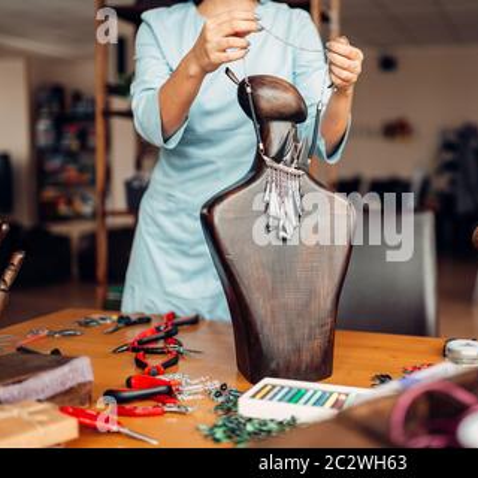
[request] For the handmade necklace @ (290, 163) and the point at (387, 248), which is farther from the camera?
[reply] the point at (387, 248)
[request] For the point at (221, 138) and the point at (235, 196), which is farther from the camera?
[reply] the point at (221, 138)
[request] Camera distance of the point at (298, 274) (m)?
[reply] around 1.36 m
[request] Based on this photo, what's the distance between the point at (221, 138) and the handmade necklace @ (290, 163) (m)?
[reply] around 0.36 m
